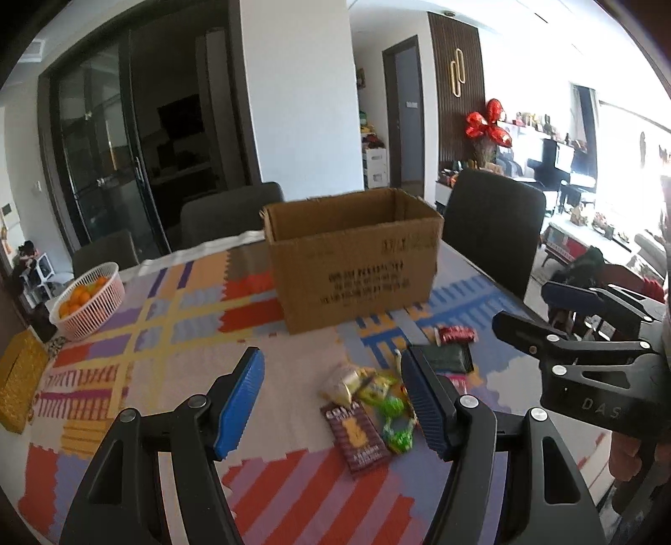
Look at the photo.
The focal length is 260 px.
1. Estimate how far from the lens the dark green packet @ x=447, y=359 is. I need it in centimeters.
Estimated at 29.6cm.
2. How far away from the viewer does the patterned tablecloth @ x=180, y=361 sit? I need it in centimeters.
Around 34.0cm.
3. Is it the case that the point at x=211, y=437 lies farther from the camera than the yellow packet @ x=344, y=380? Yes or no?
no
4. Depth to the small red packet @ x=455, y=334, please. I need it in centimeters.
It's roughly 31.8cm from the lens.
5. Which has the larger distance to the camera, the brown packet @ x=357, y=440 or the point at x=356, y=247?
The point at x=356, y=247 sits farther back.
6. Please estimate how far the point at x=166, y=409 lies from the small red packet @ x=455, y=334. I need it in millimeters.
That's roughly 409mm.
